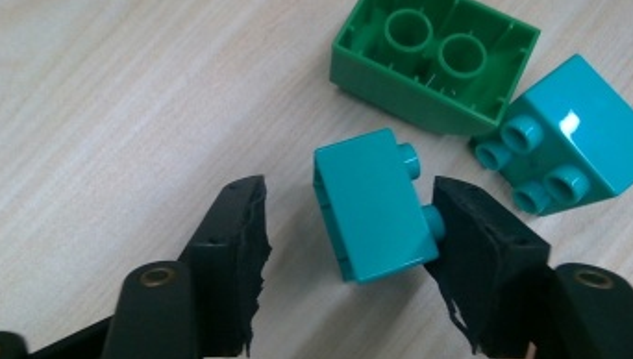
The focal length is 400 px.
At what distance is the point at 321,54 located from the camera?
0.134m

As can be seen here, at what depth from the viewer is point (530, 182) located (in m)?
0.112

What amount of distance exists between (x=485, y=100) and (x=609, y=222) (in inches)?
2.20

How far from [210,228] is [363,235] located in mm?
30

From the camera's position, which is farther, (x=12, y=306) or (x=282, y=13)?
(x=282, y=13)

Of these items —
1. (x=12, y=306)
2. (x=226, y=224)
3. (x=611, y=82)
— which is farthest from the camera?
(x=611, y=82)

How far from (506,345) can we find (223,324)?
51 millimetres

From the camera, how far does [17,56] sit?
13.2 centimetres

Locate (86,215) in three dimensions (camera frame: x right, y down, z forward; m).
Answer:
(-0.069, 0.011, 0.120)

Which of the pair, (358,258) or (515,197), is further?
(515,197)

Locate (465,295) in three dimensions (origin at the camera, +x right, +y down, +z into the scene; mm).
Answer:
(29, 22, 77)

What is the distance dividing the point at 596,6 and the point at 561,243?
8.5 cm

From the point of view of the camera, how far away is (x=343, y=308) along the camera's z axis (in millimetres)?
114

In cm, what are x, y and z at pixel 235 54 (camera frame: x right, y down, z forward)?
(-2.7, -4.1, 13.4)

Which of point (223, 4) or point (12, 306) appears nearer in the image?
point (12, 306)

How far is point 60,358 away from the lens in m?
0.061

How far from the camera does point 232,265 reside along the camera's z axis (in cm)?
6.9

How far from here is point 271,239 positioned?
11.9cm

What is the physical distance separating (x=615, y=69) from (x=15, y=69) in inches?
7.81

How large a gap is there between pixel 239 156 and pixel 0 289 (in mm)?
79

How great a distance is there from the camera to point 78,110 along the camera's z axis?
0.420 feet

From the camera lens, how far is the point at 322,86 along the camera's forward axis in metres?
0.131

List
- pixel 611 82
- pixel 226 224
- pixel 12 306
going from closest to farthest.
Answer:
1. pixel 226 224
2. pixel 12 306
3. pixel 611 82
